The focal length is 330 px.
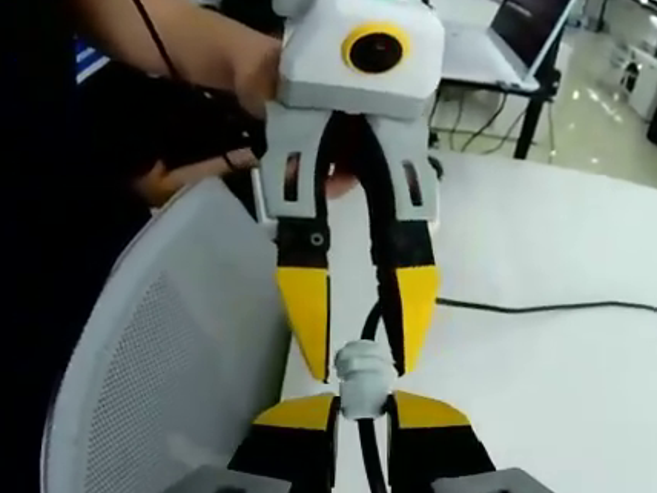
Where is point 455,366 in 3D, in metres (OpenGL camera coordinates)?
(0.128, -0.124, -0.299)

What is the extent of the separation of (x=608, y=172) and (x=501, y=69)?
215.5 centimetres

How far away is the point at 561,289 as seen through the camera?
0.338 metres

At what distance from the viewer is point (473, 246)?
39.3cm

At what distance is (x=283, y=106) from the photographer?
152 millimetres

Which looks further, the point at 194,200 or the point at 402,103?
the point at 194,200

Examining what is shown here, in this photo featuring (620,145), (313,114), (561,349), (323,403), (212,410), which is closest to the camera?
(323,403)

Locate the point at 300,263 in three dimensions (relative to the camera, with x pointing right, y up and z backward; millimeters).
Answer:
(-12, -7, -134)

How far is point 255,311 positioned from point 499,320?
26.7cm

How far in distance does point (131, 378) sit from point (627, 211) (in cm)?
76.1

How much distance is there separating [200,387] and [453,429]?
0.248 meters

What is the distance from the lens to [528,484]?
0.145 feet

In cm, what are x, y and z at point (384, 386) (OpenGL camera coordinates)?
(2.0, -5.2, -11.2)

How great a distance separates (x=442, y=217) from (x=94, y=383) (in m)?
0.437

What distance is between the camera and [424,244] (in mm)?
144

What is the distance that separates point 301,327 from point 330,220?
12.41 inches

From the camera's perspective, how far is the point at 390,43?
11.3 cm

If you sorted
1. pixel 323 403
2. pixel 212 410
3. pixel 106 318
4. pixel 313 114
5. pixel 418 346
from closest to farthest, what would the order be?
pixel 323 403 < pixel 418 346 < pixel 313 114 < pixel 106 318 < pixel 212 410

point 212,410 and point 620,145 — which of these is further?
point 620,145

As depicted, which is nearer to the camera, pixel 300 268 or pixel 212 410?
pixel 300 268

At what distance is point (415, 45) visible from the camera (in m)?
0.114

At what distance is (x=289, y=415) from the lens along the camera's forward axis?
0.089m

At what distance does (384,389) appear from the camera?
11.2cm
